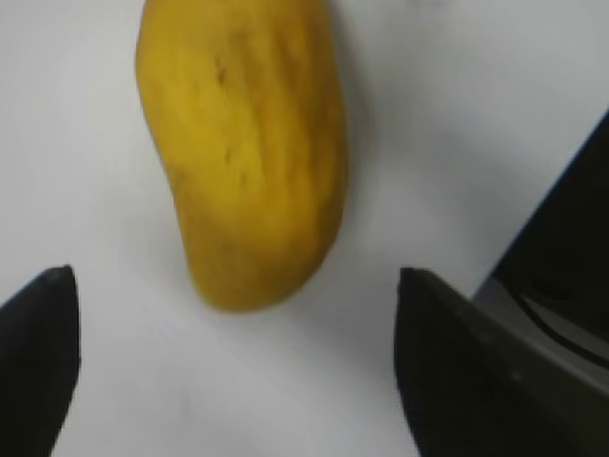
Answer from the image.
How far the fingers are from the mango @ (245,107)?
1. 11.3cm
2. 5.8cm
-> 2. 5.8cm
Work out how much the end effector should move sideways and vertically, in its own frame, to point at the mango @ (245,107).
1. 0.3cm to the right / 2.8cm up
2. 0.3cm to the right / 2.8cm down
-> 1. 0.3cm to the right / 2.8cm up
